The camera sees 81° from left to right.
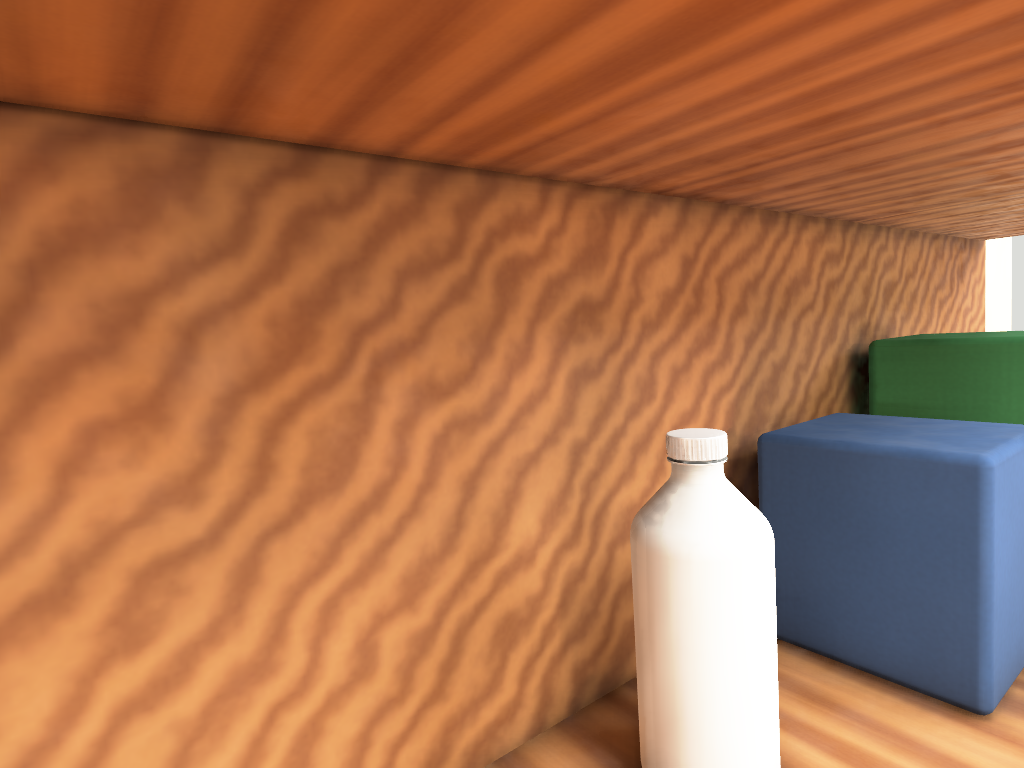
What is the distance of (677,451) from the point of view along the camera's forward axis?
0.420m

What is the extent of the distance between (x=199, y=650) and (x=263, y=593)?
4.3cm

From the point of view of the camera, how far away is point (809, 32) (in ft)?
0.878

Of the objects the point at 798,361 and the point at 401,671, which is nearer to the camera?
the point at 401,671

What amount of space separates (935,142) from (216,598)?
0.598m

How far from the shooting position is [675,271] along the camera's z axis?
60.2cm

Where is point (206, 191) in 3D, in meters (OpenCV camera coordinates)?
(-0.174, -0.110, 0.341)

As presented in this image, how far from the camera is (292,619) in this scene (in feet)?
1.238

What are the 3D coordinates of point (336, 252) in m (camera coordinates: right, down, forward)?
(-0.114, -0.085, 0.388)

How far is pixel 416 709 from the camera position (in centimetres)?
43.4

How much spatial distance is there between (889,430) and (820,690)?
0.840 ft

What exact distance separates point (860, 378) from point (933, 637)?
17.62 inches

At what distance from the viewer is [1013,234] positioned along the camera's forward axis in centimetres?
112.1

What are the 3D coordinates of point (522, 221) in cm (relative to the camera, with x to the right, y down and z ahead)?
(0.8, -13.1, 48.1)

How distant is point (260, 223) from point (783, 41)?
29.5 centimetres

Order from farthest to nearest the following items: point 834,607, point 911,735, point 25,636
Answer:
point 834,607
point 911,735
point 25,636

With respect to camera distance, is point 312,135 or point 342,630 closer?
point 312,135

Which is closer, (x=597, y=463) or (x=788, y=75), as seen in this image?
(x=788, y=75)

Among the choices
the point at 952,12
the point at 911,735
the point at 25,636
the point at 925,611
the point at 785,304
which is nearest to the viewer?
the point at 952,12

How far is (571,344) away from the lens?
0.517 meters

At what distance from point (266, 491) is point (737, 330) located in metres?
0.522

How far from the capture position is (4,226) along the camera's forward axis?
288mm

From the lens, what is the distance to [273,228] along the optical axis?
14.31 inches
